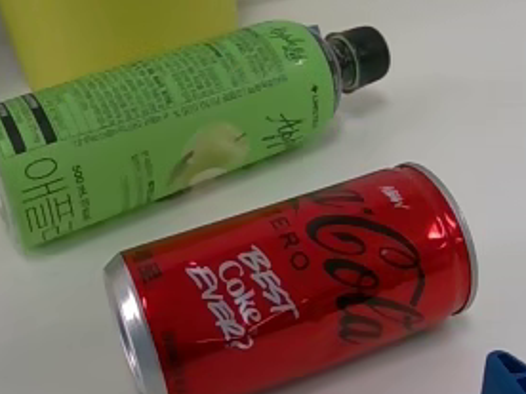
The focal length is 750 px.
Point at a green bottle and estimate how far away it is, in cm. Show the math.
Position in the image: (166, 128)
Opposite edges: (168, 54), (210, 180)
Size in pixels = √((210 − 168)² + (180 − 54)²) = 133 px
True size ≈ 6.1 cm
Distance from the camera = focal length × true size ÷ size in pixels = 750 × 6.1 ÷ 133 = 34.4 cm
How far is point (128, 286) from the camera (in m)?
0.208
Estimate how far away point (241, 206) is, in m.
0.339
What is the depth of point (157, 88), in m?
0.324
